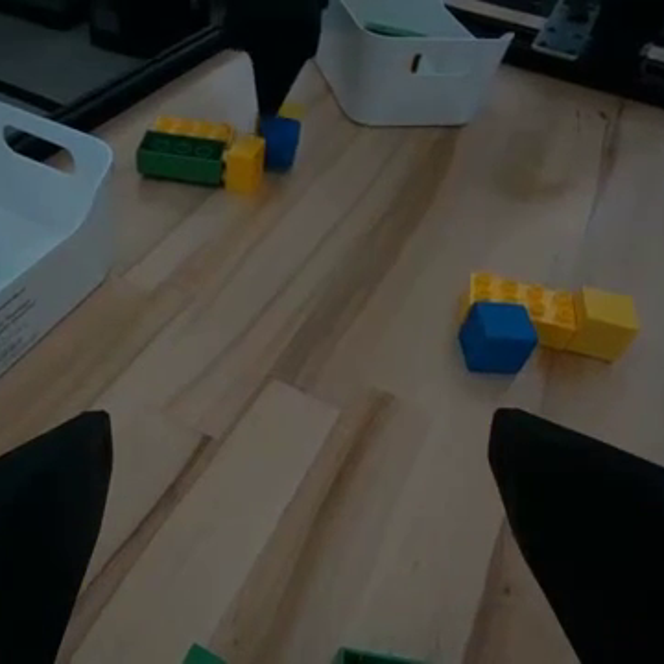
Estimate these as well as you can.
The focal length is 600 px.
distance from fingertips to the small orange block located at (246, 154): 357 millimetres
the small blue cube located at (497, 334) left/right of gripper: Right
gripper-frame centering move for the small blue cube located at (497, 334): 123 millimetres right, then 55 millimetres down
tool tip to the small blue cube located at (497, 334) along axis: 213 millimetres
